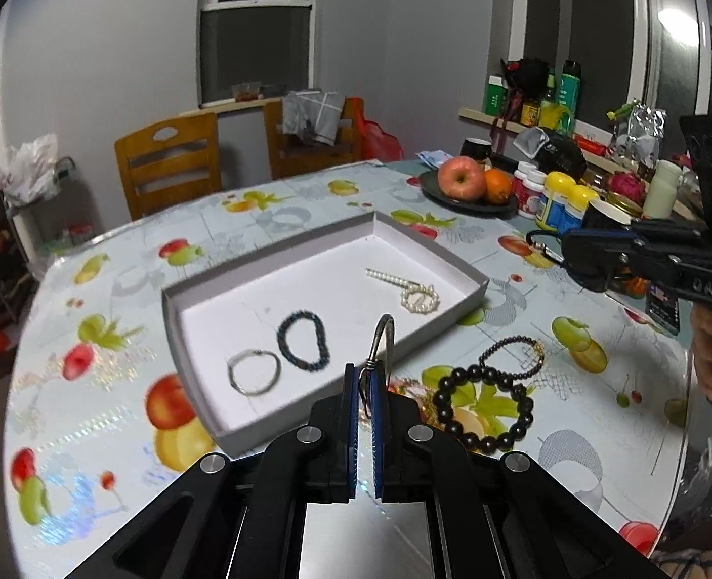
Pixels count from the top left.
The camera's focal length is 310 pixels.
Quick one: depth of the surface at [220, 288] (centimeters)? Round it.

Estimated at 33 cm.

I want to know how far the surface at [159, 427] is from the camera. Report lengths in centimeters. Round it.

About 20 cm.

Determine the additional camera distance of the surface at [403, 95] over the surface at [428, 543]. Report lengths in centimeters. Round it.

The surface at [403, 95] is 111 cm farther back.

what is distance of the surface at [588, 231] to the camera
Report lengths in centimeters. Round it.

Somewhere near 14 cm.

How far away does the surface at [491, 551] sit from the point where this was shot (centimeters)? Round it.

4 cm, roughly.

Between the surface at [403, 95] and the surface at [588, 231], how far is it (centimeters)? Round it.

Best guess: 142 cm.

